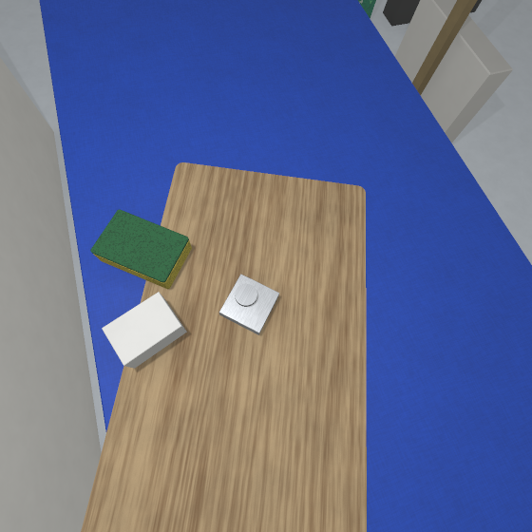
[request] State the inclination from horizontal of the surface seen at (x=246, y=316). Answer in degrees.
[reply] 0
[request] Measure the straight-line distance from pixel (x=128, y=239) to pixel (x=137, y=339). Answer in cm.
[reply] 14
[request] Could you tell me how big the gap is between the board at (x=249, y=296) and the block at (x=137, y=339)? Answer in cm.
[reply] 5
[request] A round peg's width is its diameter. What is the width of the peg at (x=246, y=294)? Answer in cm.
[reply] 3
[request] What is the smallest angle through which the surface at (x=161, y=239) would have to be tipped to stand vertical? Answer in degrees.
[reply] 90
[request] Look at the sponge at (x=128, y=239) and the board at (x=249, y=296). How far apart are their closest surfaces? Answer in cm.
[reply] 8
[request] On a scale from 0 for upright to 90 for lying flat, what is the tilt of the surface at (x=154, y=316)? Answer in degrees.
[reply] 90
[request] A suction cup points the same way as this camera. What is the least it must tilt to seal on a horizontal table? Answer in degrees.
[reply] 22
